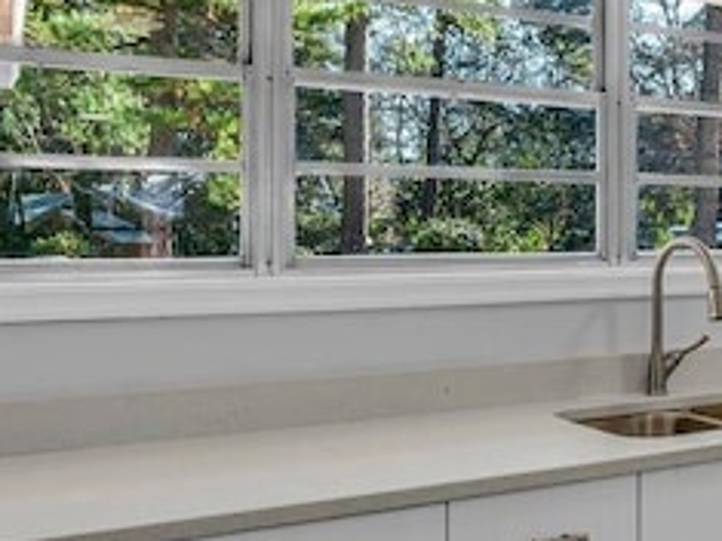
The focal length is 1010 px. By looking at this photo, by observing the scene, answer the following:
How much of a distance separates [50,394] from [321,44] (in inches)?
37.4

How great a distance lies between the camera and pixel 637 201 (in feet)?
8.78

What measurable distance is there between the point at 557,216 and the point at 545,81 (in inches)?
14.0

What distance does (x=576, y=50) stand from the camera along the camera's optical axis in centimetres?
263

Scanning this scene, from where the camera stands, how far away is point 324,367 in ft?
7.45

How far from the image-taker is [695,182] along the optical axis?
2.73m

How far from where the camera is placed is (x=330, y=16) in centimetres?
241

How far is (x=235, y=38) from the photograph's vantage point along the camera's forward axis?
2.34 m

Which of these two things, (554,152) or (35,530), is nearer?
(35,530)

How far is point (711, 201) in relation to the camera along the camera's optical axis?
2.79m

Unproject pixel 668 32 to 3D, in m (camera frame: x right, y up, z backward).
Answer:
(0.85, 0.66, -2.70)

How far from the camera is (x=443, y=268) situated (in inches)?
97.9

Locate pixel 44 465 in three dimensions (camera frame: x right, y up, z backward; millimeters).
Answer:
(-532, -339, -1940)

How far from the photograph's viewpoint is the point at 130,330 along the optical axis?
2.14m

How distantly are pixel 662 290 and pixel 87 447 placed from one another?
4.42ft

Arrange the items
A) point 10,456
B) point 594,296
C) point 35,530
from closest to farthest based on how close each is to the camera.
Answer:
point 35,530 < point 10,456 < point 594,296

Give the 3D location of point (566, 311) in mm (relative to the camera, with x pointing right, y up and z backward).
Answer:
(512, -103, -2464)

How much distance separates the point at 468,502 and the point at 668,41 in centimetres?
160

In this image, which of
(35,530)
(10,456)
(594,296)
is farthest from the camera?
(594,296)

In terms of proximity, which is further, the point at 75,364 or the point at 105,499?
the point at 75,364

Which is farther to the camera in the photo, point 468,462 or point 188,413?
point 188,413

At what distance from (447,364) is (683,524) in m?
0.70

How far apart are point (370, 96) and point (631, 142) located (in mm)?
716
